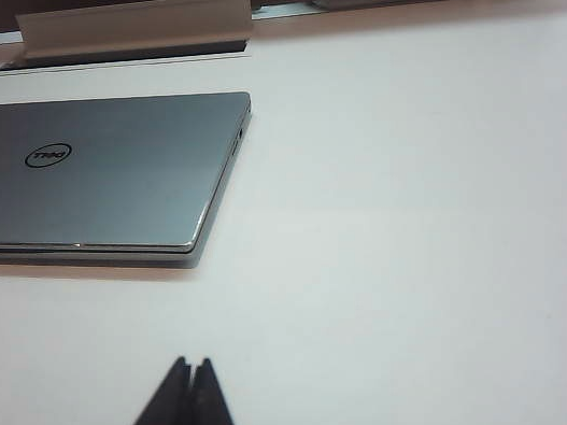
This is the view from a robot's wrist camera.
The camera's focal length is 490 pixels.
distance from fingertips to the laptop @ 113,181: 29.9 cm
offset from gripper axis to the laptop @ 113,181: 9.5 cm to the left, then 11.2 cm down
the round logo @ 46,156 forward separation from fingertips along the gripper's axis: 31.2 cm
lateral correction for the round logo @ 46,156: left
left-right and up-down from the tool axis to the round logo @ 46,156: 16.6 cm to the left, then 11.8 cm down
